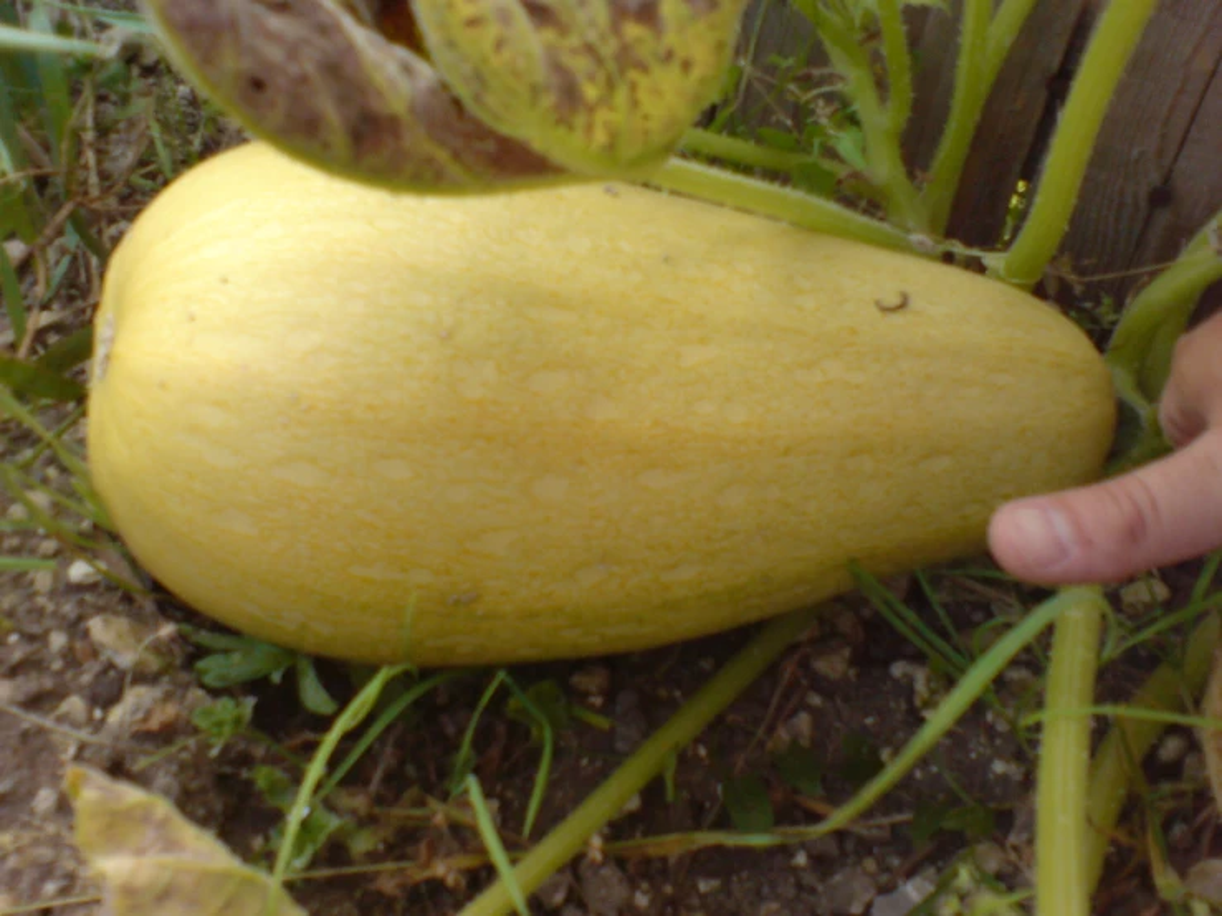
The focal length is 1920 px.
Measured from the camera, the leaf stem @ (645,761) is 474 mm away.
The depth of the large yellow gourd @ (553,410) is 440 mm.
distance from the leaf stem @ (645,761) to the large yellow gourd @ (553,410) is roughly 95 mm
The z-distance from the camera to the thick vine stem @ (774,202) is 477 mm.
